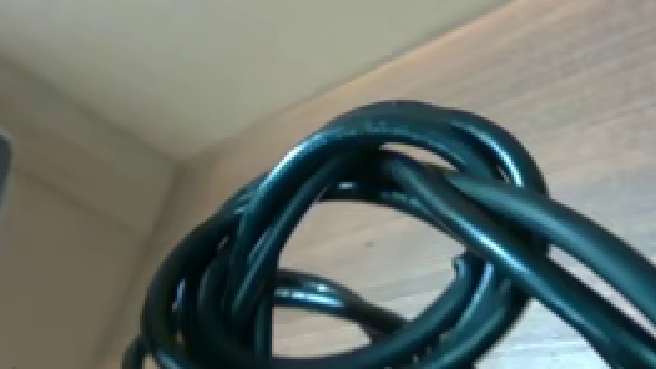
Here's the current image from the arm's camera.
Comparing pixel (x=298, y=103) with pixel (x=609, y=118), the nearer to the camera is pixel (x=609, y=118).
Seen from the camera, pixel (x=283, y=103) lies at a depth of 853 millimeters.
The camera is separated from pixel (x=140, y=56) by 867 millimeters.
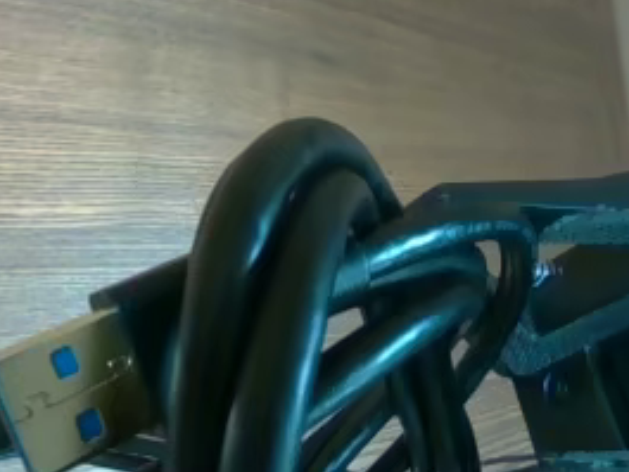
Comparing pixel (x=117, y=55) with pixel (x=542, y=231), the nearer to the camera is pixel (x=542, y=231).
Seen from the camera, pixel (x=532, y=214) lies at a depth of 125 millimeters.
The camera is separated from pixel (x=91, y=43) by 387 millimeters.
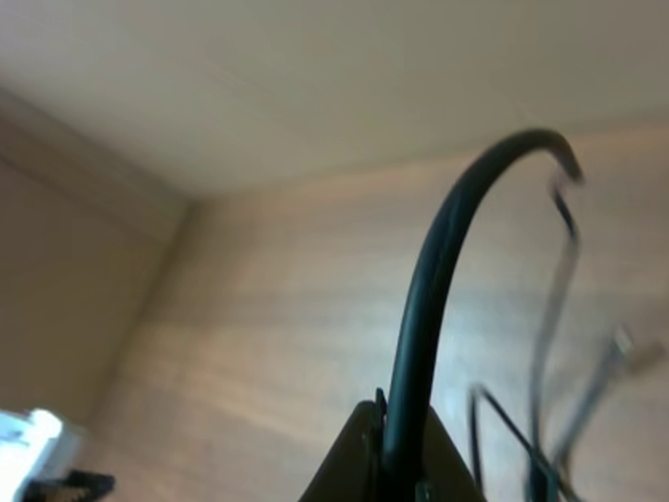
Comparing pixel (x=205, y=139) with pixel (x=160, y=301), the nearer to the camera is pixel (x=205, y=139).
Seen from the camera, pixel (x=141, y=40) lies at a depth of 664 millimeters.
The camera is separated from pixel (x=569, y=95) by 488 millimeters.
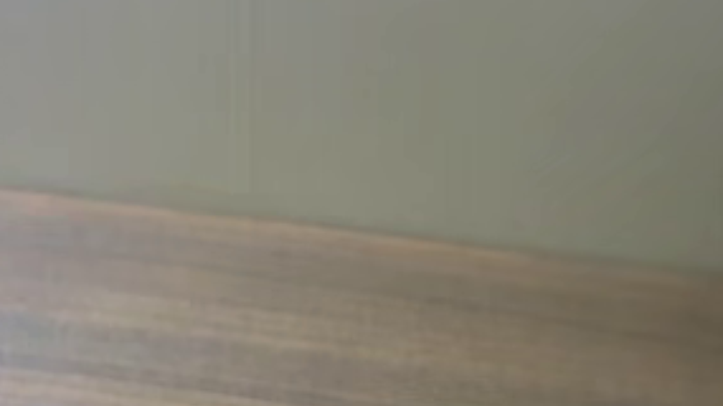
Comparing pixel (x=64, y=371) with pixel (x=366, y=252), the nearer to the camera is pixel (x=64, y=371).
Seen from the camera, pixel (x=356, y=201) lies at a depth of 651 millimeters.
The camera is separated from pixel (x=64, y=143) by 691 millimeters.
